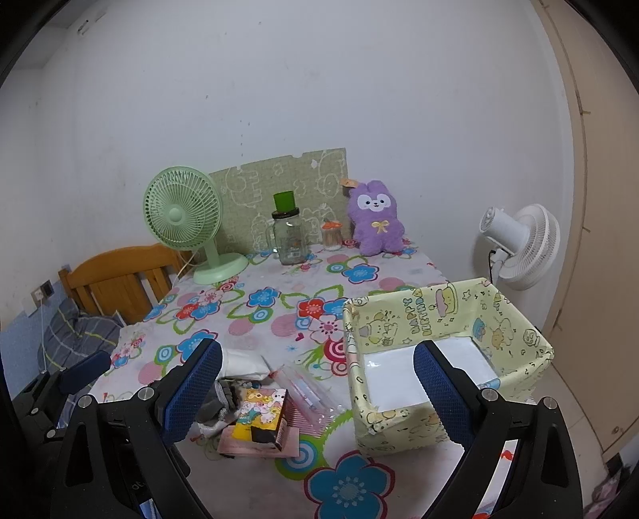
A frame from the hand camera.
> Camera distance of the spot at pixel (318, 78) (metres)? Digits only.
0.544
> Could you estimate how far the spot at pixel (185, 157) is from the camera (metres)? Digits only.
0.635
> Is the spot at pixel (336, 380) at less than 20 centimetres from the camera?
No.
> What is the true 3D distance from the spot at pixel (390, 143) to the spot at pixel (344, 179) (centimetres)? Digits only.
18.2
